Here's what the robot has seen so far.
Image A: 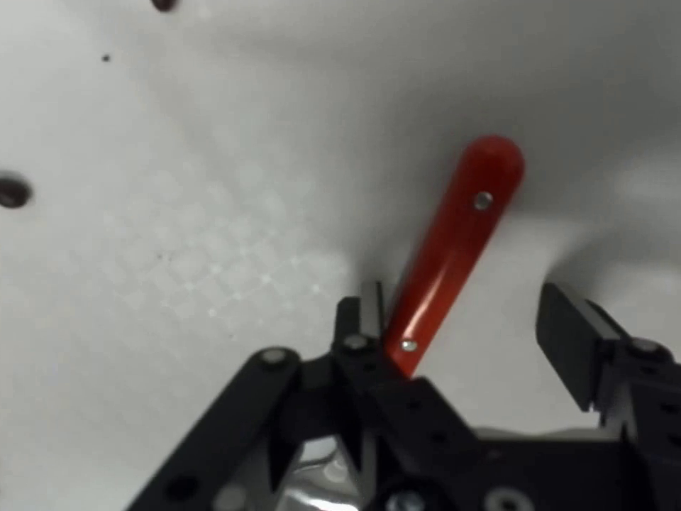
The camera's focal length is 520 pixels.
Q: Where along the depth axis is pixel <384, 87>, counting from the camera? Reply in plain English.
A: From the viewpoint of this photo, pixel <384, 87> is 0.140 m away.
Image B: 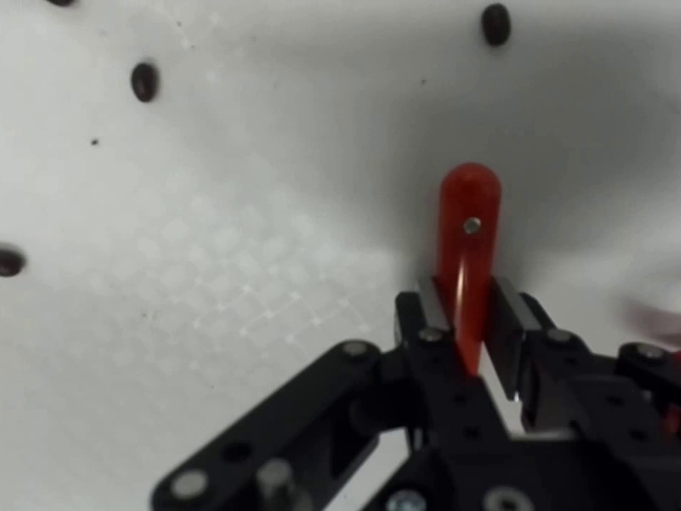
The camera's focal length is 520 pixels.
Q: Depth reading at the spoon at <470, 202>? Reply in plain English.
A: Looking through the camera, the spoon at <470, 202> is about 0.149 m away.
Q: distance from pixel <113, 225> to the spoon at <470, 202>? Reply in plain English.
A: The distance separating pixel <113, 225> and the spoon at <470, 202> is roughly 0.112 m.
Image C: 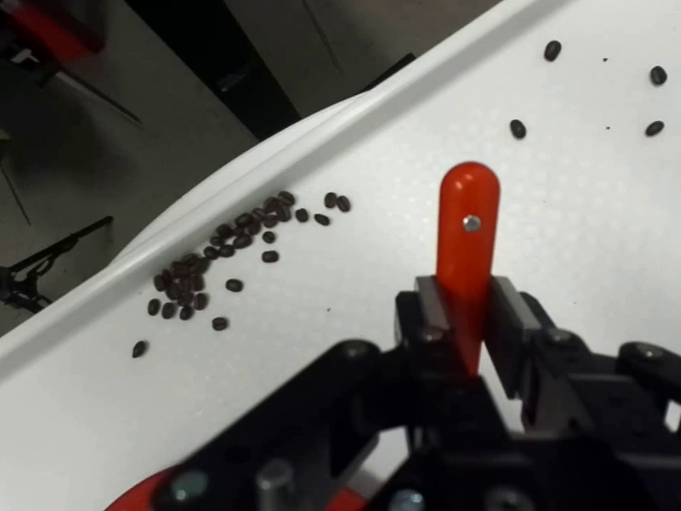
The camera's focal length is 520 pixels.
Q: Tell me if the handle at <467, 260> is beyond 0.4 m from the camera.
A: No
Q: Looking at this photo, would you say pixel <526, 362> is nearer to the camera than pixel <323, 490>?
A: No
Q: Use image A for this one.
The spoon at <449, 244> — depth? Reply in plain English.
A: The distance from the camera to the spoon at <449, 244> is 0.148 m.
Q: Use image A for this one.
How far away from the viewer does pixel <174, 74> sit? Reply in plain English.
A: Pixel <174, 74> is at a depth of 0.142 m.
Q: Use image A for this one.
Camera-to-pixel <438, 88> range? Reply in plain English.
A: The distance between the camera and pixel <438, 88> comes out to 0.139 m.
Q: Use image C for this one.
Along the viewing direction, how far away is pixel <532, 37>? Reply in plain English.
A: Pixel <532, 37> lies at roughly 0.330 m from the camera.
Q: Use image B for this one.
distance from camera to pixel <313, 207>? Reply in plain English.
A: The image puts pixel <313, 207> at a depth of 0.165 m.
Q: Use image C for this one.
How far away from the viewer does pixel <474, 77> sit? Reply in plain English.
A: Seen from the camera, pixel <474, 77> lies at a depth of 0.334 m.
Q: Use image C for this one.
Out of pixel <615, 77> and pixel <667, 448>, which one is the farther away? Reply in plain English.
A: Checking pixel <615, 77> against pixel <667, 448>, the farther from the camera turns out to be pixel <615, 77>.
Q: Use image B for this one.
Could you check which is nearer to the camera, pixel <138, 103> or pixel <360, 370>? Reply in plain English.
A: Pixel <138, 103> and pixel <360, 370> differ in depth, and the closer of them is pixel <360, 370>.
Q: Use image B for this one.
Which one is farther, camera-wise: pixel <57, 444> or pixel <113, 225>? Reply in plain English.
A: Of pixel <57, 444> and pixel <113, 225>, the one farther from the camera is pixel <57, 444>.
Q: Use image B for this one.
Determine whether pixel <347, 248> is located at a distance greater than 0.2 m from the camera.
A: No
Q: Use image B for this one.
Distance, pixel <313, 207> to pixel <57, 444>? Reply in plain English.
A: Going straight from pixel <313, 207> to pixel <57, 444> covers 0.133 m.
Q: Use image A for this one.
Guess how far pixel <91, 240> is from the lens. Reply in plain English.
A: The distance between the camera and pixel <91, 240> comes out to 0.164 m.
